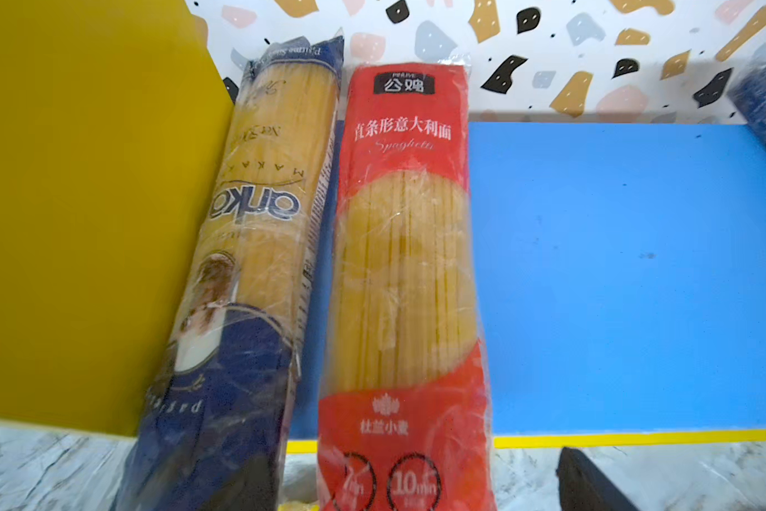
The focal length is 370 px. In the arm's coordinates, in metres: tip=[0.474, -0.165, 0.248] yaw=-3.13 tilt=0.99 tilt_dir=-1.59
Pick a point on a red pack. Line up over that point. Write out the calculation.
Red pack: at (405, 258)
Where the gripper would land: (411, 486)
Error right in the image: about -0.003 m
Error up in the image: about 0.092 m
Image right, in the arm's axes = (cos(yaw), sin(yaw)) = (cos(-3.13), sin(-3.13)) = (-1.000, -0.012)
Image up, in the arm's axes = (-sin(yaw), cos(yaw)) = (0.012, -1.000)
Move = error right * image right + error up * image up = -0.003 * (-1.000, -0.012) + 0.092 * (0.012, -1.000) = (0.004, -0.092) m
New position = tip + move = (0.474, -0.165) + (0.004, -0.092) = (0.478, -0.257) m
Length of the move = sqrt(0.004^2 + (-0.092)^2) = 0.092 m
Lined up to begin with (within 0.02 m)? 0.092 >= 0.02, so no
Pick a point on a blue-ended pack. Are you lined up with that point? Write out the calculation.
Blue-ended pack: at (251, 234)
Where the gripper would land: (411, 486)
Error right in the image: about -0.082 m
Error up in the image: about 0.106 m
Image right, in the arm's axes = (cos(yaw), sin(yaw)) = (cos(-3.13), sin(-3.13)) = (-1.000, -0.012)
Image up, in the arm's axes = (-sin(yaw), cos(yaw)) = (0.012, -1.000)
Move = error right * image right + error up * image up = -0.082 * (-1.000, -0.012) + 0.106 * (0.012, -1.000) = (0.083, -0.105) m
New position = tip + move = (0.474, -0.165) + (0.083, -0.105) = (0.557, -0.270) m
Length of the move = sqrt(0.083^2 + (-0.105)^2) = 0.134 m
Lined up (within 0.02 m)? 0.134 >= 0.02, so no
